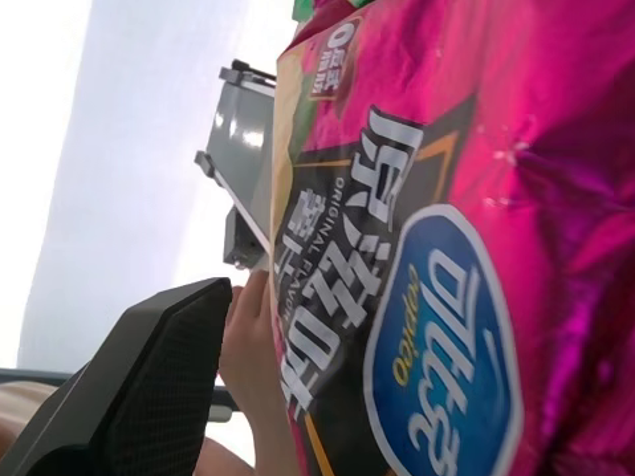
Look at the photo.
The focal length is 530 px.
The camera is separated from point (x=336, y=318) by 4.2 in.
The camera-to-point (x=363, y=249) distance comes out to 4.0 in.
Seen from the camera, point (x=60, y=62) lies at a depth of 31.0 in.
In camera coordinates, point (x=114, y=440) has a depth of 2.5 in.
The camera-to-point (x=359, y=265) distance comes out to 4.1 in.
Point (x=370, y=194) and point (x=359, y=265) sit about 0.6 in from each other.
